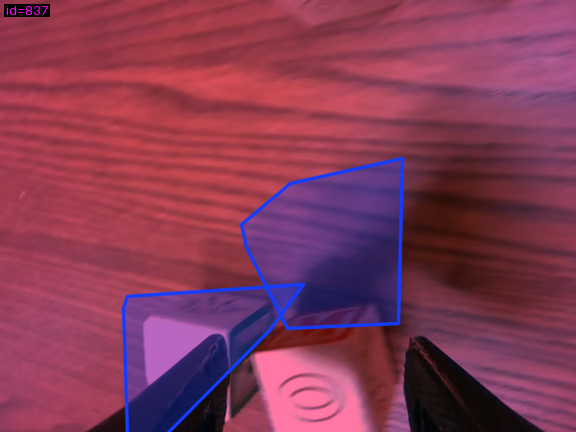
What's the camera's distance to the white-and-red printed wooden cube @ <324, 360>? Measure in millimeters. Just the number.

99

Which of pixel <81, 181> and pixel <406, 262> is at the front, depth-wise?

pixel <406, 262>

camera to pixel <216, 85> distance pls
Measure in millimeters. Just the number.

139

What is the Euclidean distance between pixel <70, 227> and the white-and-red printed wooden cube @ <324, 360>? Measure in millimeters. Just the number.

136

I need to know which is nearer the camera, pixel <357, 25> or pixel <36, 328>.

pixel <357, 25>

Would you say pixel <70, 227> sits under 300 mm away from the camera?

Yes

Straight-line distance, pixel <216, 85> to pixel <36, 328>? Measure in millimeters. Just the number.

152

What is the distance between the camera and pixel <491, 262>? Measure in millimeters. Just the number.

109

